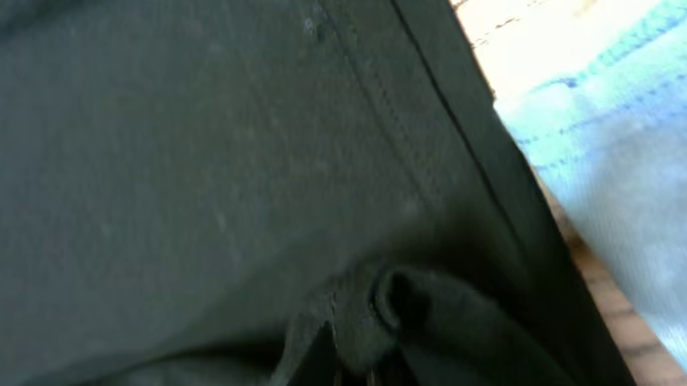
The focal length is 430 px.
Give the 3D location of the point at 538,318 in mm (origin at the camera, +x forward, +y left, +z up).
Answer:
(106, -48, -31)

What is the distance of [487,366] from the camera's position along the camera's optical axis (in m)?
0.111

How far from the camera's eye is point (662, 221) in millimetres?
88

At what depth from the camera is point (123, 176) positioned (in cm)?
16.1

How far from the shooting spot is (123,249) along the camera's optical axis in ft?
0.550

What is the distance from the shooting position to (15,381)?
0.216 metres

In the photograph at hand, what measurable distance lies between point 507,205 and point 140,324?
0.144 metres

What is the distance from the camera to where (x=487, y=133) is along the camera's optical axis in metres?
0.104

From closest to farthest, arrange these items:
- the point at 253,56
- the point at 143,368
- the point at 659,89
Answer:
the point at 659,89 < the point at 253,56 < the point at 143,368

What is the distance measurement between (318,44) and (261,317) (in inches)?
3.46

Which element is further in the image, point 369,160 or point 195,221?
point 195,221

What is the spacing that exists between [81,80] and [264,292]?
0.107 metres

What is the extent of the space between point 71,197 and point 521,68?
173 millimetres

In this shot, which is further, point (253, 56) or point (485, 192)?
point (253, 56)

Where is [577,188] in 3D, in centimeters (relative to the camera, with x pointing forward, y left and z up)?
(9.6, -5.3, 0.1)

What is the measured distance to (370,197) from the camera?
12.0cm

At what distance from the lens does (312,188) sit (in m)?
0.128

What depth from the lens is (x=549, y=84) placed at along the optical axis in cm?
9.5

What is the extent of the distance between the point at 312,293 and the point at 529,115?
0.080 meters

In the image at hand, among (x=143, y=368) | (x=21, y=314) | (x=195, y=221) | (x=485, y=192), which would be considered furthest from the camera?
(x=21, y=314)

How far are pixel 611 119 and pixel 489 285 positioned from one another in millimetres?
48

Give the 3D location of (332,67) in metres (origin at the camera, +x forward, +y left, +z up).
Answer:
(0.119, 0.003, 0.035)

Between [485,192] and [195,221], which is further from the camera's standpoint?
[195,221]
